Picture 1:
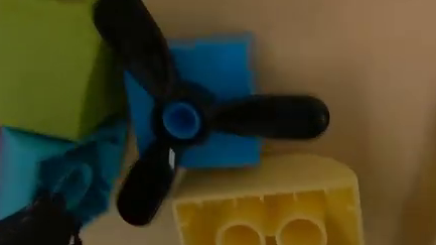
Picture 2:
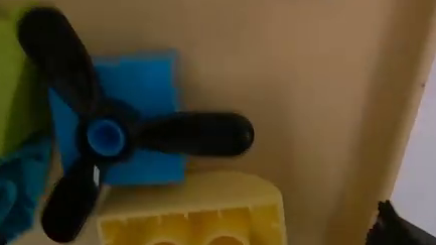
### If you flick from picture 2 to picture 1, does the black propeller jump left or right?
right

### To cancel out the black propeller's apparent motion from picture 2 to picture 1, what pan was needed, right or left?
right

